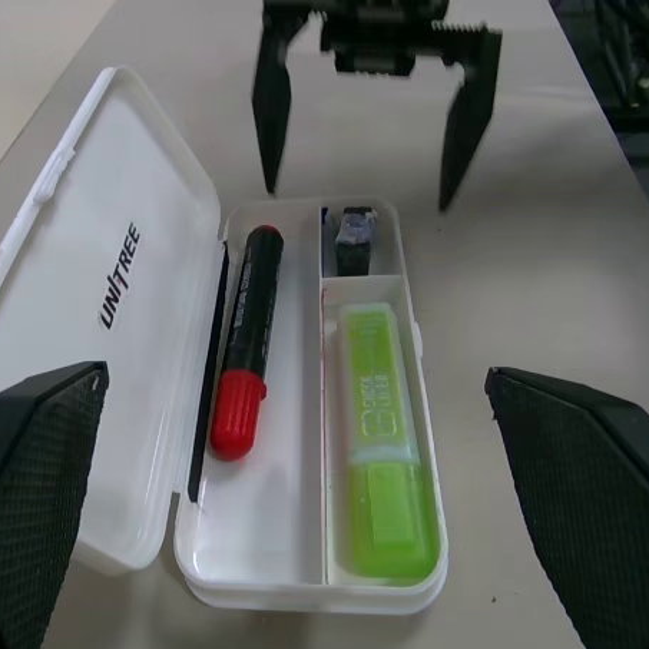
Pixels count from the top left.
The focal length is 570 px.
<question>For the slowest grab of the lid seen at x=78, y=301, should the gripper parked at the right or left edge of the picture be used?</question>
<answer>Right</answer>
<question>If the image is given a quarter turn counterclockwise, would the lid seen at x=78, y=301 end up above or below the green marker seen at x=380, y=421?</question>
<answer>Below</answer>
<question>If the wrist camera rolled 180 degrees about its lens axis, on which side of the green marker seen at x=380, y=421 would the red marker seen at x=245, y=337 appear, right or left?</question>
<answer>Right</answer>
